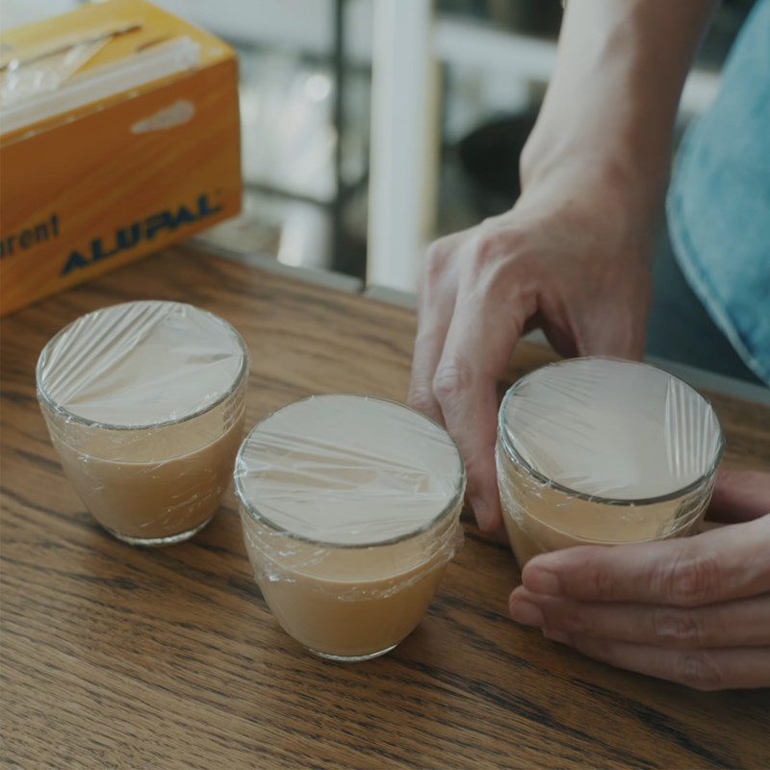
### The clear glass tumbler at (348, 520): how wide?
approximately 7.9 cm

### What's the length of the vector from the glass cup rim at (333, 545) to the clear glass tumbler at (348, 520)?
approximately 1.9 cm

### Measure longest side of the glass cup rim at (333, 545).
approximately 8.3 cm

